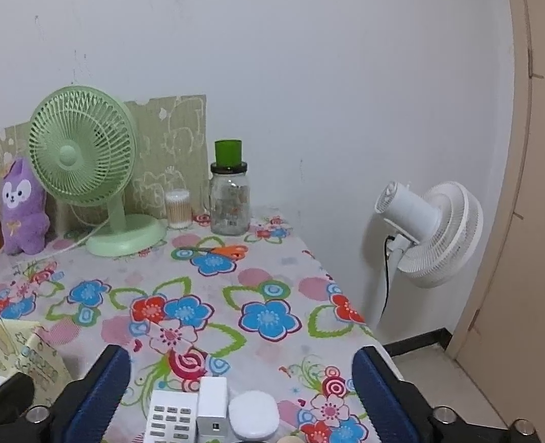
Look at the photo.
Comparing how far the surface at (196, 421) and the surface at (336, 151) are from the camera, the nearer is the surface at (196, 421).
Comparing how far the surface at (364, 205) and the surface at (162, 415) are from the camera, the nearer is the surface at (162, 415).
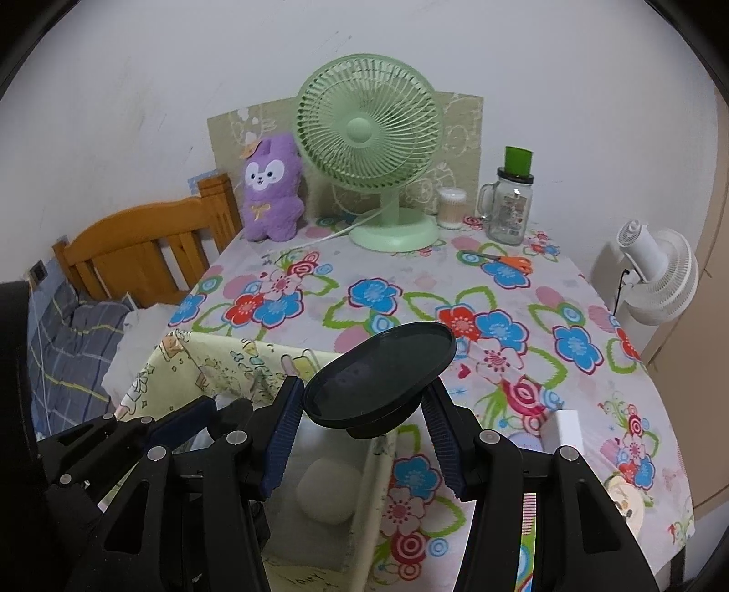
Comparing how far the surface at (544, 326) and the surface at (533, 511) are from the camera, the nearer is the surface at (533, 511).
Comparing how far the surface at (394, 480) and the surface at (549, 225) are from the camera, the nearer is the surface at (394, 480).
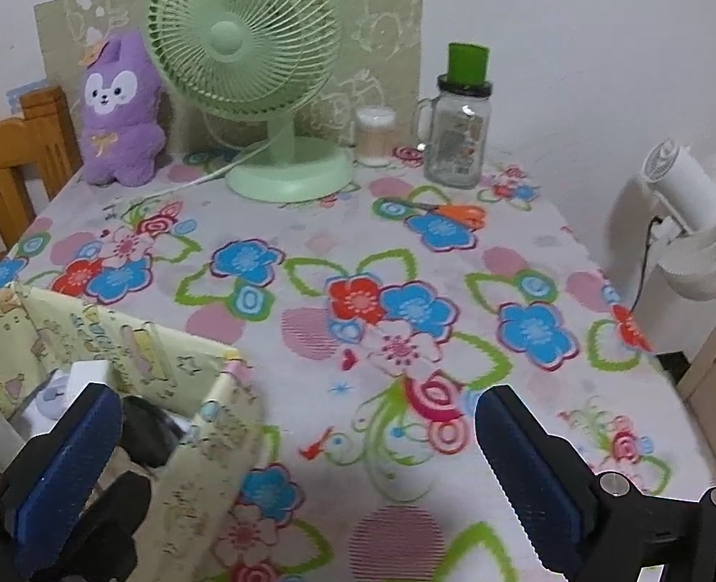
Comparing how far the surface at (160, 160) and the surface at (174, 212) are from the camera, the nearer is the surface at (174, 212).
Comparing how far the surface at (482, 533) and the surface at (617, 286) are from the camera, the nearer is the surface at (482, 533).
